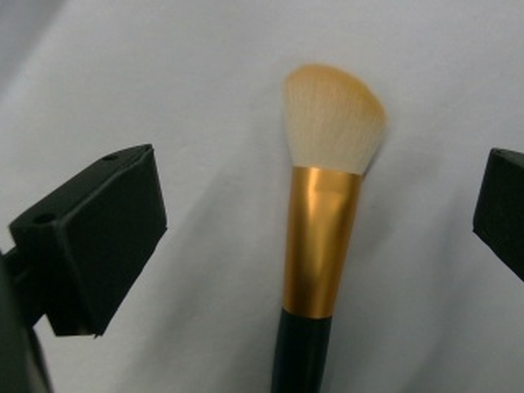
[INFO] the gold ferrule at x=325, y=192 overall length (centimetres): 5
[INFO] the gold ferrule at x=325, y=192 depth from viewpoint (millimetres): 114
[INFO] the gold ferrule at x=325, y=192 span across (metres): 0.02
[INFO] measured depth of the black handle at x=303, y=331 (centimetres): 12
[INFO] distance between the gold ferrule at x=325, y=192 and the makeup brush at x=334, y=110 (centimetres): 3
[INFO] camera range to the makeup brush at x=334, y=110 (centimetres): 12
